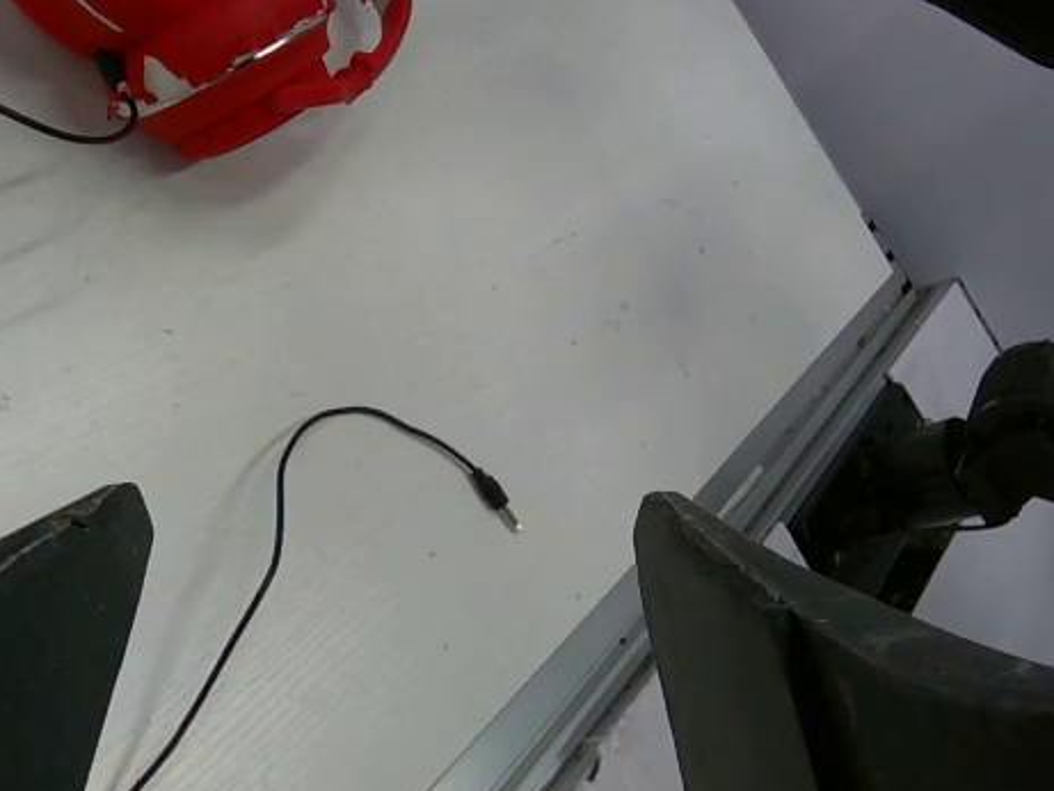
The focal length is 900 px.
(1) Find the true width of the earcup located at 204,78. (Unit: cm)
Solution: I'd say 5.2 centimetres.
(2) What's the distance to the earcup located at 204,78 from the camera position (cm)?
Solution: 31.0 centimetres from the camera.
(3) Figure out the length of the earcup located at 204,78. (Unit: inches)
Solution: It measures roughly 3.0 inches.
